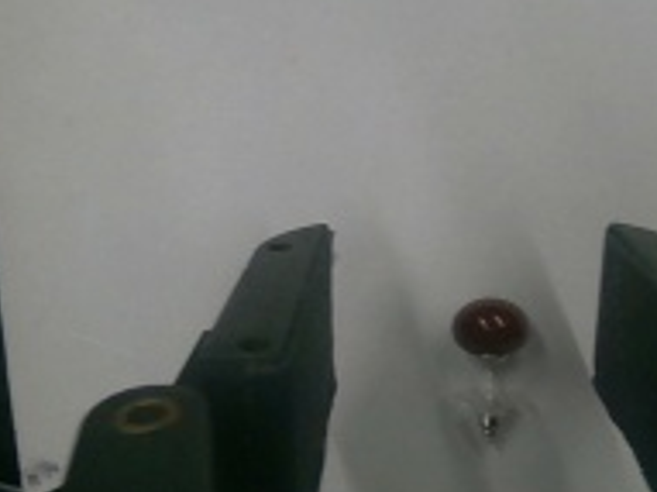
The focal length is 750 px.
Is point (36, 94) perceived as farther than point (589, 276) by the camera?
Yes

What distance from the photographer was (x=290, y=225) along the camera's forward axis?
0.13m

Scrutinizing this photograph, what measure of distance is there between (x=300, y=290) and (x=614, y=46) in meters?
0.08

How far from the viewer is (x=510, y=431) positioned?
11.4cm

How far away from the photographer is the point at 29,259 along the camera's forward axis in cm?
13.4

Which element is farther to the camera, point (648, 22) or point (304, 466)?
point (648, 22)

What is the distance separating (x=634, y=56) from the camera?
0.13 metres

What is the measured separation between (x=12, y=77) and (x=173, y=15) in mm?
33

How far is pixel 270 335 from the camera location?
0.07 m

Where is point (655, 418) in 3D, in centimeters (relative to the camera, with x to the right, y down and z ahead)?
(3.5, 1.9, 7.9)

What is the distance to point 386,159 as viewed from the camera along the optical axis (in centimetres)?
13.1

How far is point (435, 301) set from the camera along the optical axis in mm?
122

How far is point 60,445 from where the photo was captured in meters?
0.12

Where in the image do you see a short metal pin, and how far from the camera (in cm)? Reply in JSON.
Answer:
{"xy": [490, 325], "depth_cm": 11.0}

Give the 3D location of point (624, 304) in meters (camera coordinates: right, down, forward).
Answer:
(0.035, 0.007, 0.086)

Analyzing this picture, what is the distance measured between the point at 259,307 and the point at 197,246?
55mm

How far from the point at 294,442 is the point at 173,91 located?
88mm

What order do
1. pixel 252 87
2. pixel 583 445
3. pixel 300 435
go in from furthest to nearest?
pixel 252 87, pixel 583 445, pixel 300 435
